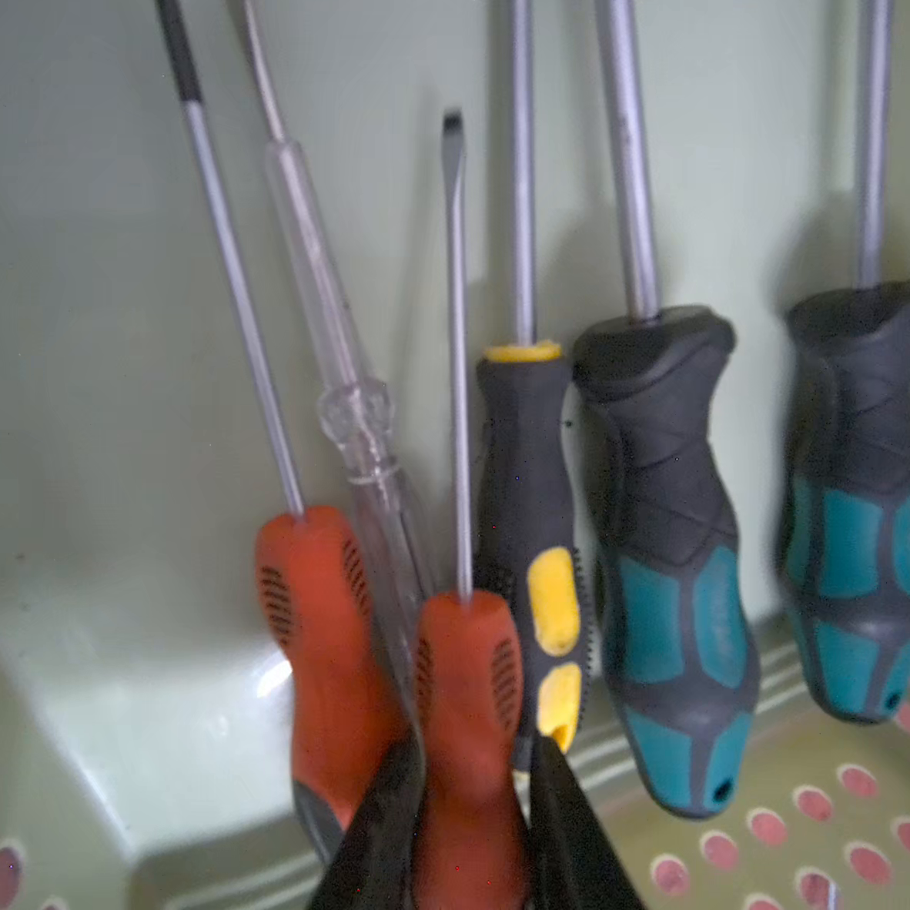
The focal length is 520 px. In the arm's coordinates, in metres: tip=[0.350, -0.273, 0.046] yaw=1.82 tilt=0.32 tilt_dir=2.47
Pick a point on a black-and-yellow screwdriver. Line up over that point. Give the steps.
Black-and-yellow screwdriver: pixel (524, 500)
Where the gripper would land: (479, 747)
Error right in the picture ~ 0.011 m
Error up in the picture ~ 0.040 m
Picture right, in the arm's axes = (cos(yaw), sin(yaw)) = (cos(1.82), sin(1.82)) = (-0.247, 0.969)
Picture up, in the arm's axes = (-sin(yaw), cos(yaw)) = (-0.969, -0.247)
Move = error right * picture right + error up * picture up = 0.011 * (-0.247, 0.969) + 0.040 * (-0.969, -0.247) = (-0.041, 0.001) m
Goal = tip + move = (0.350, -0.273) + (-0.041, 0.001) = (0.309, -0.272) m
Distance to move = sqrt((-0.041)**2 + 0.001**2) = 0.041 m
Lined up to begin with (within 0.02 m)? 0.041 >= 0.02, so no
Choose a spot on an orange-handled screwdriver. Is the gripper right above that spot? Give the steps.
Orange-handled screwdriver: pixel (479, 838)
Where the gripper would land: (479, 747)
Error right in the picture ~ -0.005 m
Error up in the picture ~ 0.004 m
Picture right, in the arm's axes = (cos(yaw), sin(yaw)) = (cos(1.82), sin(1.82)) = (-0.247, 0.969)
Picture up, in the arm's axes = (-sin(yaw), cos(yaw)) = (-0.969, -0.247)
Move = error right * picture right + error up * picture up = -0.005 * (-0.247, 0.969) + 0.004 * (-0.969, -0.247) = (-0.003, -0.006) m
Goal = tip + move = (0.350, -0.273) + (-0.003, -0.006) = (0.347, -0.279) m
Distance to move = sqrt((-0.003)**2 + (-0.006)**2) = 0.007 m
Lined up (within 0.02 m)? 0.007 < 0.02, so yes
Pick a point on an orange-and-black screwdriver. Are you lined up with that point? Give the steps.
Orange-and-black screwdriver: pixel (309, 561)
Where the gripper would land: (479, 747)
Error right in the picture ~ -0.027 m
Error up in the picture ~ 0.033 m
Picture right, in the arm's axes = (cos(yaw), sin(yaw)) = (cos(1.82), sin(1.82)) = (-0.247, 0.969)
Picture up, in the arm's axes = (-sin(yaw), cos(yaw)) = (-0.969, -0.247)
Move = error right * picture right + error up * picture up = -0.027 * (-0.247, 0.969) + 0.033 * (-0.969, -0.247) = (-0.025, -0.034) m
Goal = tip + move = (0.350, -0.273) + (-0.025, -0.034) = (0.325, -0.307) m
Distance to move = sqrt((-0.025)**2 + (-0.034)**2) = 0.042 m
Lined up (within 0.02 m)? 0.042 >= 0.02, so no
